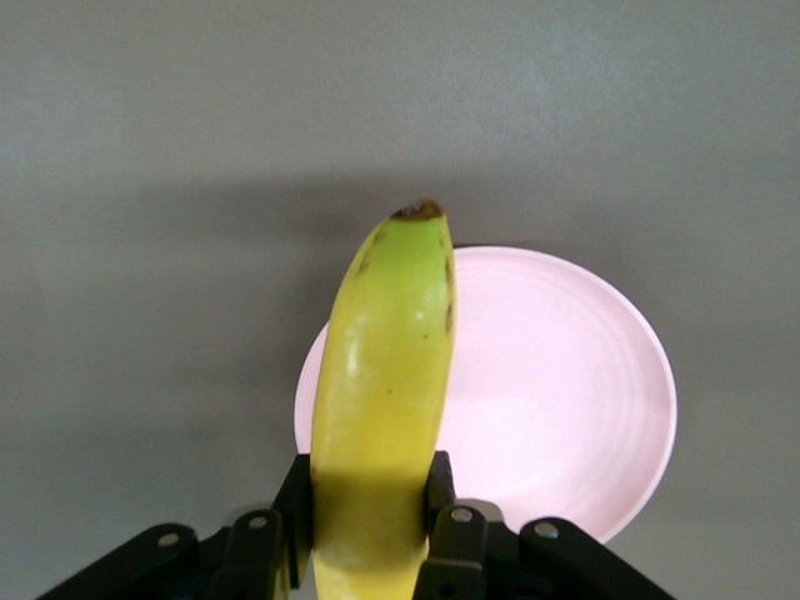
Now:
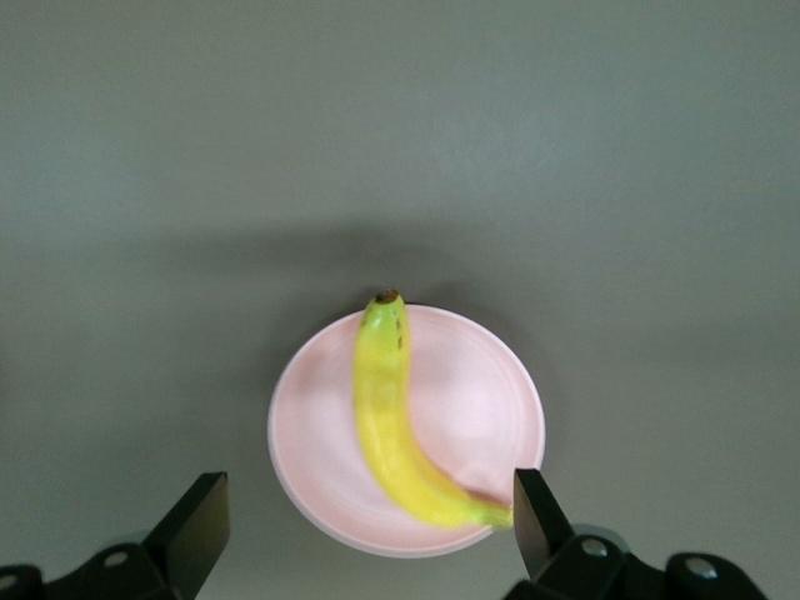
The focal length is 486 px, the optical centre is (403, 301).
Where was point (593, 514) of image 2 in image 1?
[718, 535]
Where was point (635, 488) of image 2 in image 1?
[783, 504]
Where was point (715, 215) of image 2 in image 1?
out of view
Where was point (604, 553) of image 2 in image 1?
on the gripper
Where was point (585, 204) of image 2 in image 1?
[769, 95]
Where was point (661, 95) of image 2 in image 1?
out of view
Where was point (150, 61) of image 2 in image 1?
out of view
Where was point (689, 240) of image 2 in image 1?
out of view
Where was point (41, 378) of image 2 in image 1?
out of view
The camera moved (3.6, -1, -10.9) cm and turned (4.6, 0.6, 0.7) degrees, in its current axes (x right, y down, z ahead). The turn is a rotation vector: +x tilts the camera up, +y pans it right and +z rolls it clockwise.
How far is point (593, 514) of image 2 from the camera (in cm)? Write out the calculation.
Match in image 1: (718, 535)
Lens distortion: small
Corrected for the turn = (718, 535) rotated by (-4.6, -0.6, -0.7) degrees = (727, 579)
Parallax in x = 727 - 593 = 134 px
Pixels from centre = 727 - 403 = 324 px
Depth = (focal length * move right - pixels from centre * move ahead) / parallax = (486 * 3.6 - 324 * (-10.9)) / 134 = (1749.6 - (-3531.6)) / 134 = 5281.2 / 134 = 39.4 cm
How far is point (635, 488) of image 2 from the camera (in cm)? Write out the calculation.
Match in image 1: (783, 504)
Lens distortion: small
Corrected for the turn = (783, 504) rotated by (-4.6, -0.6, -0.7) degrees = (792, 545)
Parallax in x = 792 - 635 = 157 px
Pixels from centre = 792 - 403 = 389 px
Depth = (focal length * move right - pixels from centre * move ahead) / parallax = (486 * 3.6 - 389 * (-10.9)) / 157 = (1749.6 - (-4240.1)) / 157 = 5989.7 / 157 = 38.2 cm
